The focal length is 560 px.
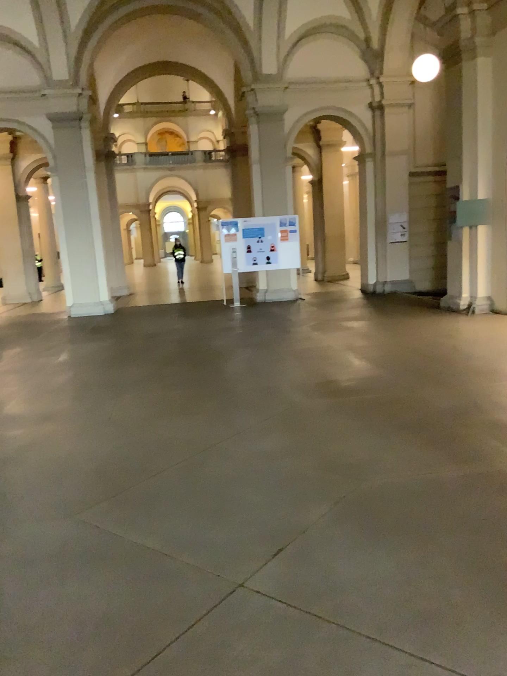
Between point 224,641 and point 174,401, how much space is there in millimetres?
2981

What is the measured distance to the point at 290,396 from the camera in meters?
4.88

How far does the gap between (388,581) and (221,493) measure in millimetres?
1145

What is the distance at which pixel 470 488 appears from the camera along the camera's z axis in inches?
119

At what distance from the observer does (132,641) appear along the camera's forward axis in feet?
6.57

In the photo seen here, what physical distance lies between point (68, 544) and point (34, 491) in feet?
2.49

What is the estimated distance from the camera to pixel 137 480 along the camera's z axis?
11.1ft

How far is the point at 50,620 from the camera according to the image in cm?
215

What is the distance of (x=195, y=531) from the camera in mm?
2754

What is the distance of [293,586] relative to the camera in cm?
227

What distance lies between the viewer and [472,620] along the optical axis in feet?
6.62

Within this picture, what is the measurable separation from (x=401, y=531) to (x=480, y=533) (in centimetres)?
35

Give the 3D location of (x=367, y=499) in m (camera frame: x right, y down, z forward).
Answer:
(0.61, 0.90, 2.98)

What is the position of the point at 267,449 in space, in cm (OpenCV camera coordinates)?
(10, 80, 379)

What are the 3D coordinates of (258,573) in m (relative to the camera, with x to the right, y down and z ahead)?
(0.03, 1.03, 2.38)

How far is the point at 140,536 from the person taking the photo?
2.73 m
